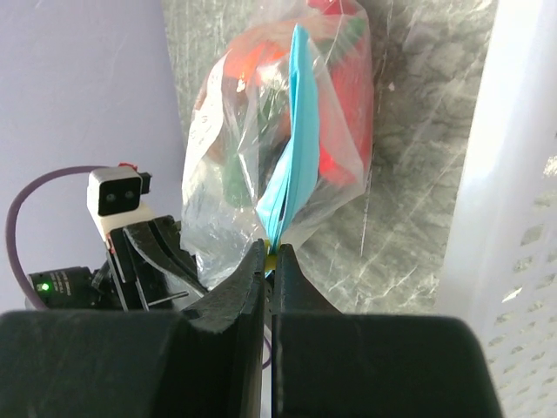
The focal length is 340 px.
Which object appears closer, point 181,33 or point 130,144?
point 181,33

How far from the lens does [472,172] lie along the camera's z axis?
9.0 centimetres

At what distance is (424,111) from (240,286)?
0.580 ft

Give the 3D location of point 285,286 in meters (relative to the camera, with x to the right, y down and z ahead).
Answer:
(0.000, 0.022, 0.094)

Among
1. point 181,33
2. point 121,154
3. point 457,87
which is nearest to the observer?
point 457,87

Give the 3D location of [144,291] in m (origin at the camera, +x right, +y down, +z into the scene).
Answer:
(-0.130, 0.077, 0.312)

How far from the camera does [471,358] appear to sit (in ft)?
0.101

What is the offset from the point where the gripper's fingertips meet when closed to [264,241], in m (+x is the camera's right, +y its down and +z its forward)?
(-0.004, -0.004, -0.001)

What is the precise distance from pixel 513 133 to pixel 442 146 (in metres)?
0.139

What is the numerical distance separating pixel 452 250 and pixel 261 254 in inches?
2.51

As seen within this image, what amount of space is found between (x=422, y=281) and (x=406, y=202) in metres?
0.062

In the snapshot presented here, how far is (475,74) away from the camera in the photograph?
18.2 cm

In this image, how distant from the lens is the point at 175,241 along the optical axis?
13.00 inches

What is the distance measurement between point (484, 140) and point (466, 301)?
0.178ft

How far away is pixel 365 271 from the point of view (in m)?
0.311

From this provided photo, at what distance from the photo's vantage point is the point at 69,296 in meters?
0.338

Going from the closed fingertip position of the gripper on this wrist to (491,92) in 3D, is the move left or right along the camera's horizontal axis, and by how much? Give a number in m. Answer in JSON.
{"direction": "right", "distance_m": 0.054}

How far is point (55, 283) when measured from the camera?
1.105 ft

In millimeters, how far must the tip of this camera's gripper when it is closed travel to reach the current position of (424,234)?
140

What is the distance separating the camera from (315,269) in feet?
1.273

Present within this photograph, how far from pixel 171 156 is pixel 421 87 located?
1.976 feet

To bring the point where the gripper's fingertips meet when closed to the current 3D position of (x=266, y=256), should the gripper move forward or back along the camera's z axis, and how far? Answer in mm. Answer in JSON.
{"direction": "back", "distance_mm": 21}

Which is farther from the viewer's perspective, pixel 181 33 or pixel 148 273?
pixel 181 33

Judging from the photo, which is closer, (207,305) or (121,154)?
(207,305)

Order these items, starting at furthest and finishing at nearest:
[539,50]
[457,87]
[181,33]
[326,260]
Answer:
[181,33] > [326,260] > [457,87] > [539,50]

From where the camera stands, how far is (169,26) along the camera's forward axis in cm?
56.9

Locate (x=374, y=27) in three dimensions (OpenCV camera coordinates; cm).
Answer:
(6.0, -12.0, 22.7)
